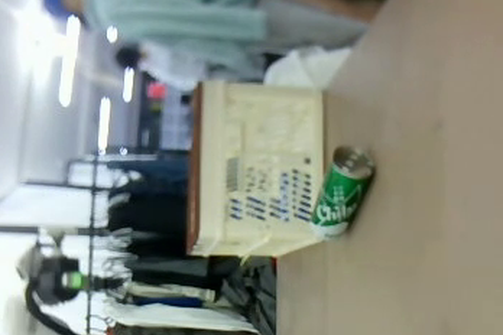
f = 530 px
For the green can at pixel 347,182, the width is 2.1 inches.
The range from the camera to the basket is 31.9 inches.
